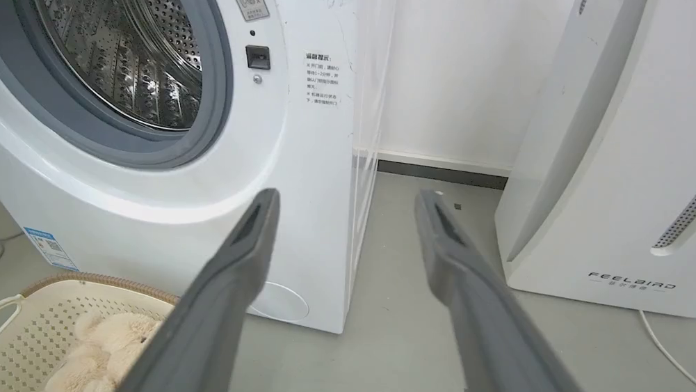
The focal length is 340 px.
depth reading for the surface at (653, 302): 24.4 in
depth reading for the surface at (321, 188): 15.2 in
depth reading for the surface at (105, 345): 18.0 in
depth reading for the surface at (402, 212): 34.2 in
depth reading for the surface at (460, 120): 33.0 in
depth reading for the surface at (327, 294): 20.4 in
